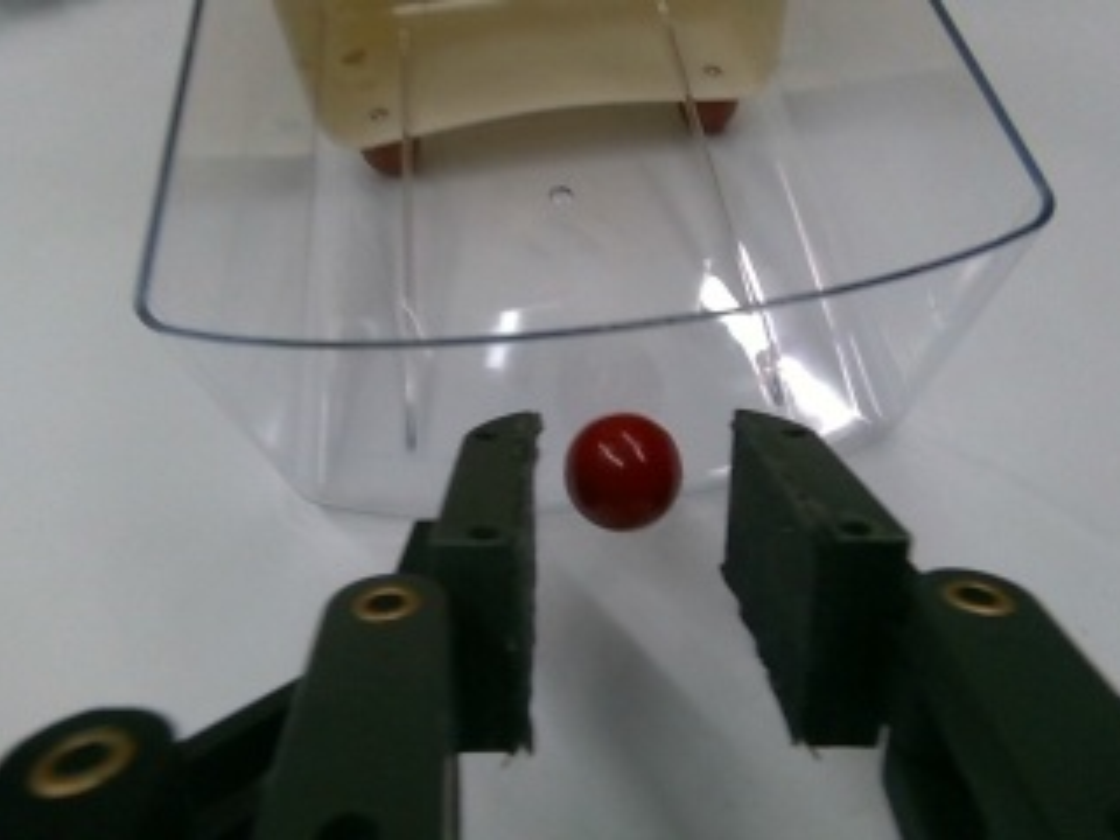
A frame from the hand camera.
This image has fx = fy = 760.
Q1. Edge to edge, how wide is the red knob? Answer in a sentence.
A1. The width of the red knob is 0.5 in.

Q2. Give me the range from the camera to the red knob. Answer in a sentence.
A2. From the viewpoint of this photo, the red knob is 3.4 in away.

